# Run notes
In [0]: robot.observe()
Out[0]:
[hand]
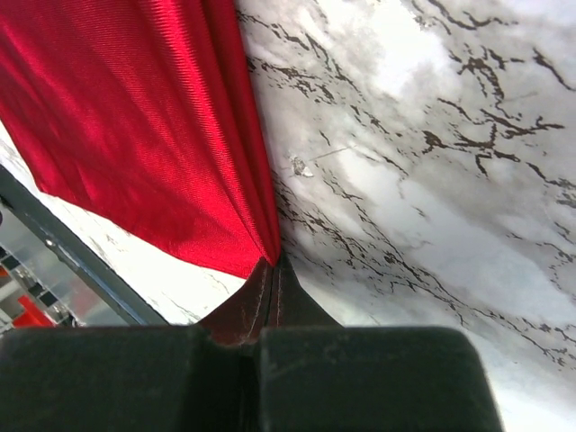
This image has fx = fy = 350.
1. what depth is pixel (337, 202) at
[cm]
11.1
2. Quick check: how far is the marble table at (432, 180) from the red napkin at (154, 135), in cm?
10.8
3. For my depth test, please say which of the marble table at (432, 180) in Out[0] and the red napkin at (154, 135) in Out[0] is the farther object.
red napkin
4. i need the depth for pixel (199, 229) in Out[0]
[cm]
16.9
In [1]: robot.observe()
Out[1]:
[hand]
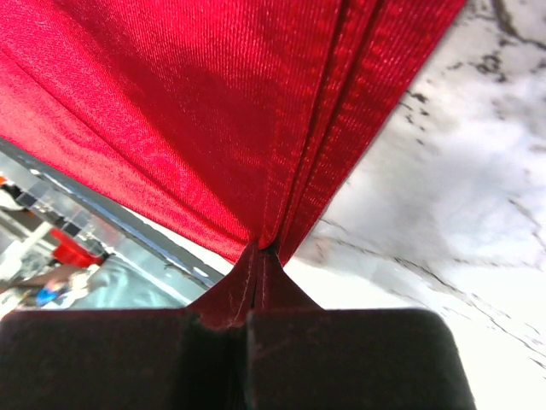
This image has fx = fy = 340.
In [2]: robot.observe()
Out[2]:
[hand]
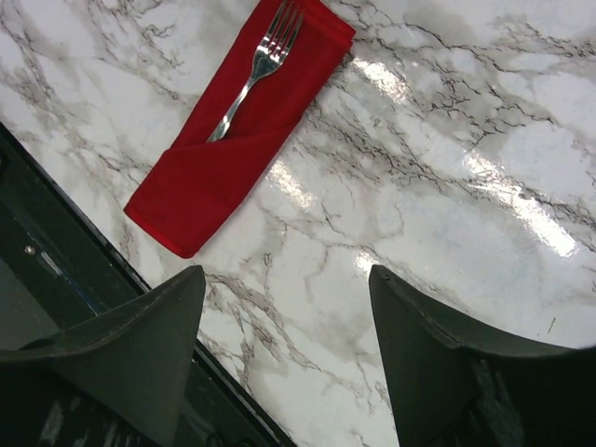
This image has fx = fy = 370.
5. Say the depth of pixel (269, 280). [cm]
33.9
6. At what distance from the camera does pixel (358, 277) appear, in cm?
31.2
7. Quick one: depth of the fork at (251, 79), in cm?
29.4
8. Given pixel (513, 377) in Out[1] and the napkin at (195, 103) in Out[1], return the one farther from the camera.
pixel (513, 377) in Out[1]
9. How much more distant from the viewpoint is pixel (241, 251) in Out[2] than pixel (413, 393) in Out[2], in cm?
25.3
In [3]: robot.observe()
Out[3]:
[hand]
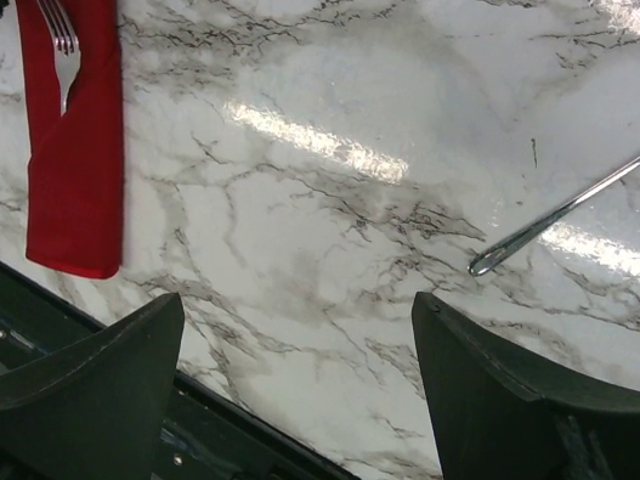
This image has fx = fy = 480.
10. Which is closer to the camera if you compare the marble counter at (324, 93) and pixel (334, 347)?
marble counter at (324, 93)
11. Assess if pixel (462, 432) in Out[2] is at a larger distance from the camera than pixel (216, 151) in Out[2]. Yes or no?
No
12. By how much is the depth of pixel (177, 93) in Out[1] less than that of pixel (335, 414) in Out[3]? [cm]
24.5
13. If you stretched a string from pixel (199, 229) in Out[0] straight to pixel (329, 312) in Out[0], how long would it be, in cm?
7.2
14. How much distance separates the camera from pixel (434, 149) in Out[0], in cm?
8.3
